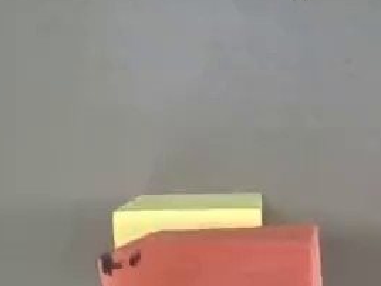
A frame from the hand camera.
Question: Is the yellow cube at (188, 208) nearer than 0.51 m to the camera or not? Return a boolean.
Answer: True

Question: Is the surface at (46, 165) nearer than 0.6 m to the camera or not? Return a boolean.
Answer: True

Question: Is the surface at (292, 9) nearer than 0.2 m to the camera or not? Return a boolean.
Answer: False

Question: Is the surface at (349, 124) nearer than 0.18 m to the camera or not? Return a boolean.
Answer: False

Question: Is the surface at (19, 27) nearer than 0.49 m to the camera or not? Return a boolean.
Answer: True

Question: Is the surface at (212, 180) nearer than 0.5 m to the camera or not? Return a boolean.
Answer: True

